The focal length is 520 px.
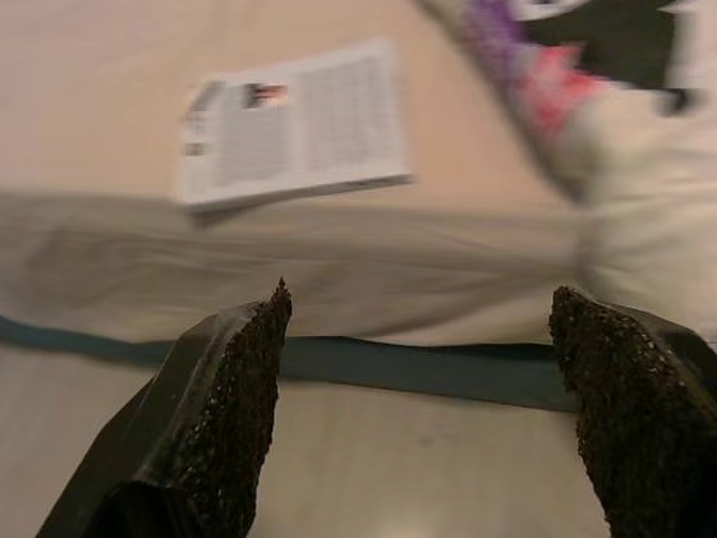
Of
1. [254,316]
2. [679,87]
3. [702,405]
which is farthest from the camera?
[679,87]

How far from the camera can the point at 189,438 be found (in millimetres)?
63

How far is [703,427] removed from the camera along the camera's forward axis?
0.063 meters

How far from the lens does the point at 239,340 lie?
0.078 metres

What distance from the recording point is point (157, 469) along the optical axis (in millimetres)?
59

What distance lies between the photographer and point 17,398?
3.254 feet

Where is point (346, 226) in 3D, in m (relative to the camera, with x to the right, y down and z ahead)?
(-0.012, -0.040, 0.504)

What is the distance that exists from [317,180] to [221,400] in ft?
1.360

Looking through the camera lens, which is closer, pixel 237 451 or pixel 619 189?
pixel 237 451

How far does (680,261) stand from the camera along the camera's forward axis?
33.7cm

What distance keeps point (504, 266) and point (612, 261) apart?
0.118 m

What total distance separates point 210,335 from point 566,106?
384 millimetres

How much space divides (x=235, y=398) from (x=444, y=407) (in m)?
0.821

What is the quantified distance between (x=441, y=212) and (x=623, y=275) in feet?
0.530

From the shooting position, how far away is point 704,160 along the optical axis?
1.053ft

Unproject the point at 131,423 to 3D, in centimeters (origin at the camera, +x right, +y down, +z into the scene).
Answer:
(-2.8, 1.9, 6.5)

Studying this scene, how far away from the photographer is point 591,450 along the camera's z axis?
0.088 meters

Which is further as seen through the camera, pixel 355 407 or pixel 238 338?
pixel 355 407

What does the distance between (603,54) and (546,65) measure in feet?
0.143

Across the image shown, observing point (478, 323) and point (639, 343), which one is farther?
point (478, 323)

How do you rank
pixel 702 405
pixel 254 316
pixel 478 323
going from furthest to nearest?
pixel 478 323, pixel 254 316, pixel 702 405

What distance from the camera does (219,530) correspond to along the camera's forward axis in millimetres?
68

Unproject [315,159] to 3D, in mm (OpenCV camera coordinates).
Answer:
(-41, -102, 485)
